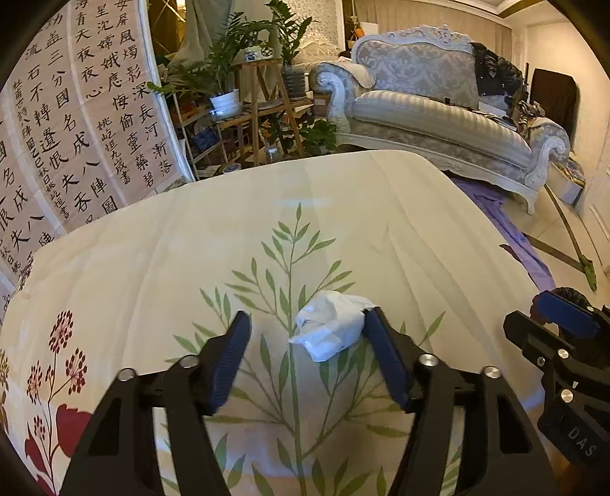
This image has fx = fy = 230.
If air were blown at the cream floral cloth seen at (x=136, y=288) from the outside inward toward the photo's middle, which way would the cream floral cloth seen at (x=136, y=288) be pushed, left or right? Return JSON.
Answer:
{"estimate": "right"}
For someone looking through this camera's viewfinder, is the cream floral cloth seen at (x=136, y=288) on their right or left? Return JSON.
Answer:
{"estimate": "left"}
